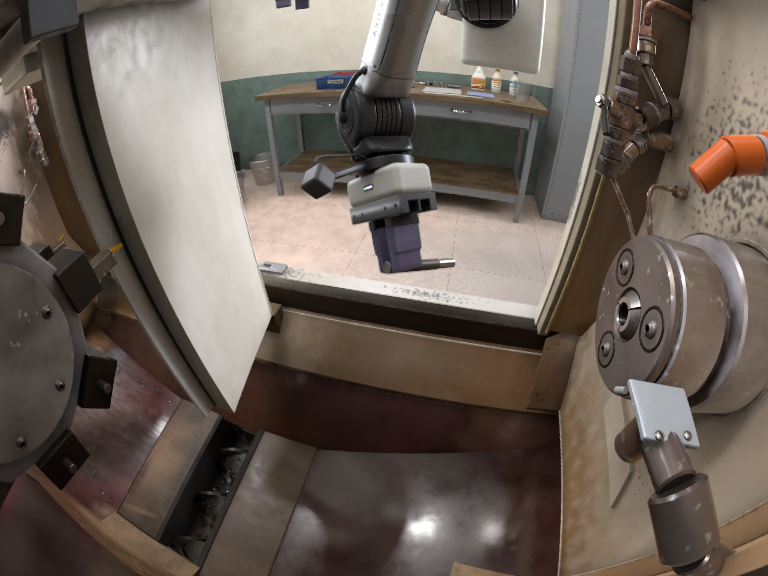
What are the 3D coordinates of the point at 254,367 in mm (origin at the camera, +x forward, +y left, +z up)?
(772, 307, -188)

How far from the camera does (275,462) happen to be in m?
0.70

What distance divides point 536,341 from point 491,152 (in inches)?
99.62

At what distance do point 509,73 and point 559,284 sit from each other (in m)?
2.55

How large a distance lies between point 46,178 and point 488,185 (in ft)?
8.32

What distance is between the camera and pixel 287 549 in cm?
54.4

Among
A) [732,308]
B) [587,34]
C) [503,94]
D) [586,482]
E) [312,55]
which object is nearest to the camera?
[732,308]

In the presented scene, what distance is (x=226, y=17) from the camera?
2.35 meters

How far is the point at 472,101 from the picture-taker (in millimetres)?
1964

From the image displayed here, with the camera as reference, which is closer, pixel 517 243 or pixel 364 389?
pixel 364 389

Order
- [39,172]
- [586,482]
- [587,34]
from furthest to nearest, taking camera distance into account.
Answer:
[587,34] > [39,172] > [586,482]

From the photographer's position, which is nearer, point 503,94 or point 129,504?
point 129,504

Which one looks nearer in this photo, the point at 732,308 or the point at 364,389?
the point at 732,308

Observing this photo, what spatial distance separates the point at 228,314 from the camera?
1.823 ft

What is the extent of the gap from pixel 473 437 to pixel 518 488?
14.9 centimetres

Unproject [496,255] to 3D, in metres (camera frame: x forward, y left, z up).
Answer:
(2.169, -0.727, 0.210)

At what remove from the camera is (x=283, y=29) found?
239.3 centimetres

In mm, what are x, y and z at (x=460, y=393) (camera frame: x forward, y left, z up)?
(676, -156, -215)

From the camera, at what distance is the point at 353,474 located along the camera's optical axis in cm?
67.1

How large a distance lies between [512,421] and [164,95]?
819 millimetres

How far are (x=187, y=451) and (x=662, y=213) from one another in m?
1.01

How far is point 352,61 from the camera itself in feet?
8.22

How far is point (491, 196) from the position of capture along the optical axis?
2427 millimetres
